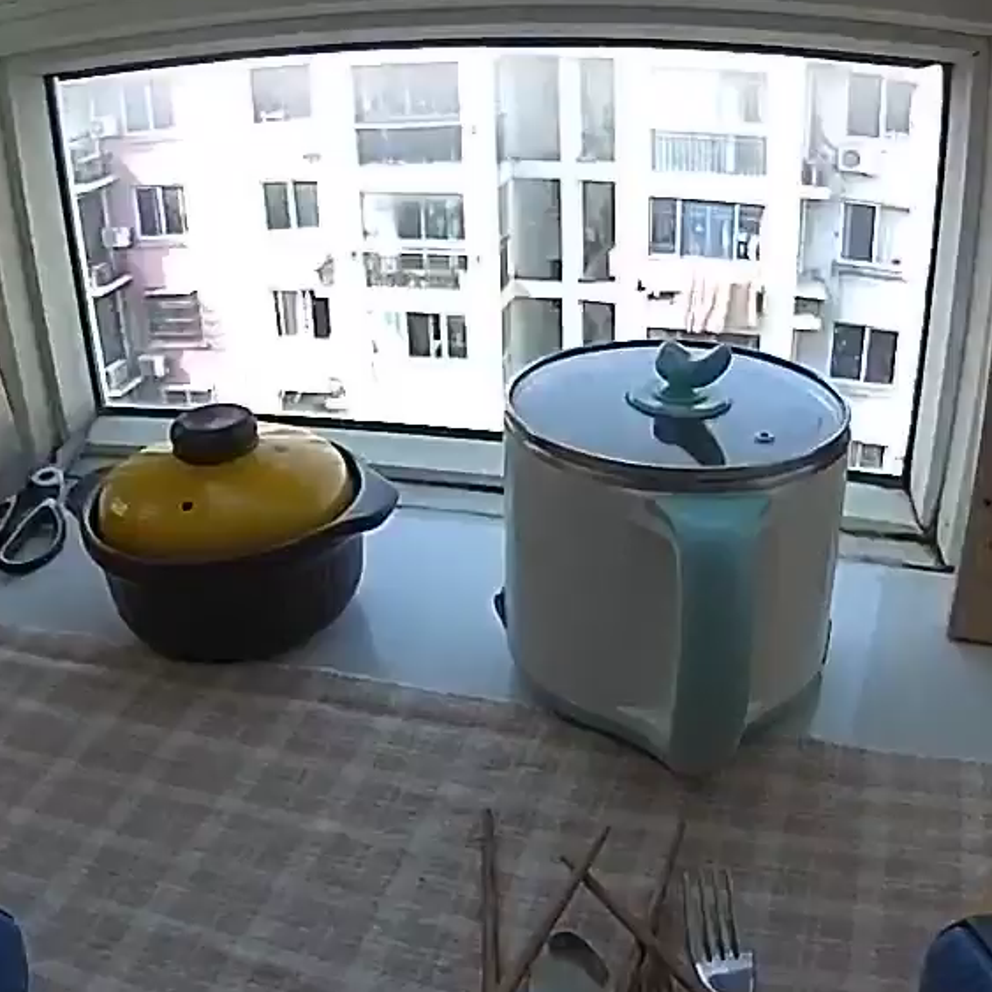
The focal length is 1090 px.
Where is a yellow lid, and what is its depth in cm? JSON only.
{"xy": [238, 483], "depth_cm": 57.5}
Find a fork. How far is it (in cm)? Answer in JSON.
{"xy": [726, 969], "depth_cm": 40.6}
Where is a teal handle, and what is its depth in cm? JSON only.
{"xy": [718, 533], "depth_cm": 42.9}
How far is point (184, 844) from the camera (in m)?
0.479
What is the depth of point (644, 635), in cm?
48.1
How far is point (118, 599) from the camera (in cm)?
59.1
